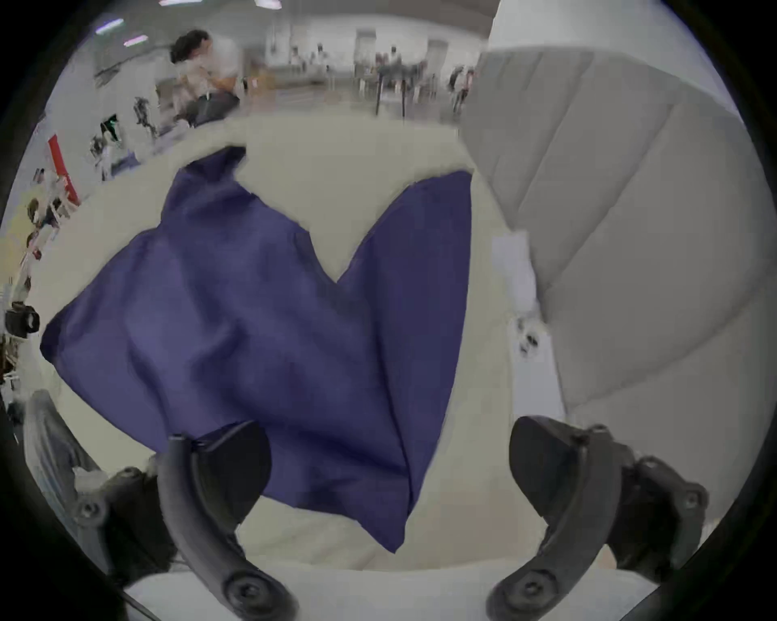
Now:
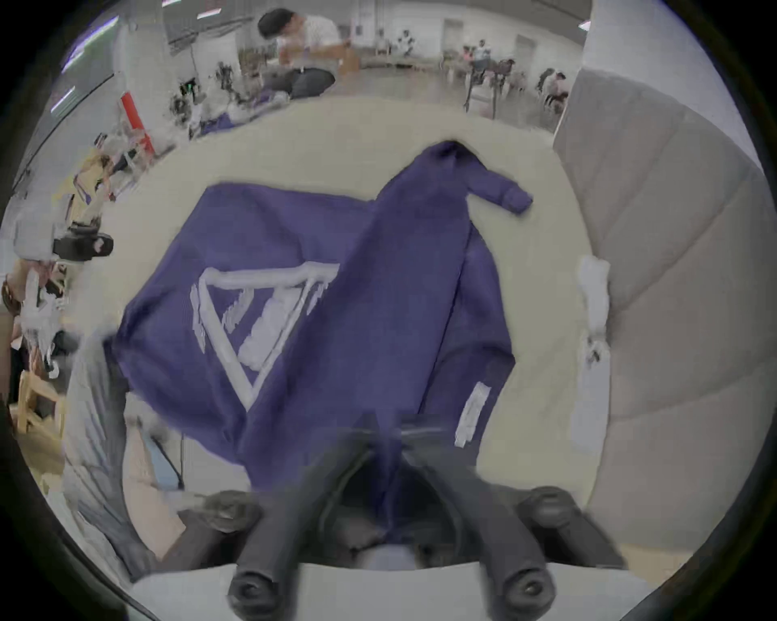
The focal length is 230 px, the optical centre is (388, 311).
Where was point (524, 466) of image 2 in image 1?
[466, 497]
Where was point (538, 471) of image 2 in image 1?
[487, 497]
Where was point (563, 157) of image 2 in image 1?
[468, 145]
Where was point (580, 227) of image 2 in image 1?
[490, 207]
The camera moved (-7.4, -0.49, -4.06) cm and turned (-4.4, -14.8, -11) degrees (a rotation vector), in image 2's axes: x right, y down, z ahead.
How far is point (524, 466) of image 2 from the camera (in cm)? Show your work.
Match in image 1: (466, 497)
Lens distortion: too large to triangulate
Depth by eye ≈ 18.5 cm
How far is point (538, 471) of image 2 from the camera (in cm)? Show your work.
Match in image 1: (487, 497)
Lens distortion: too large to triangulate
Depth by eye ≈ 18.0 cm
